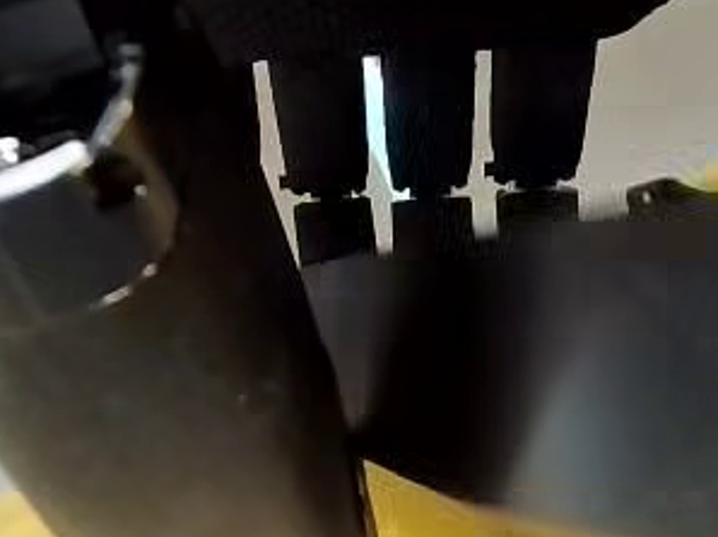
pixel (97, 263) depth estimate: 64mm
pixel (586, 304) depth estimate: 72mm
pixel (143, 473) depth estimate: 78mm
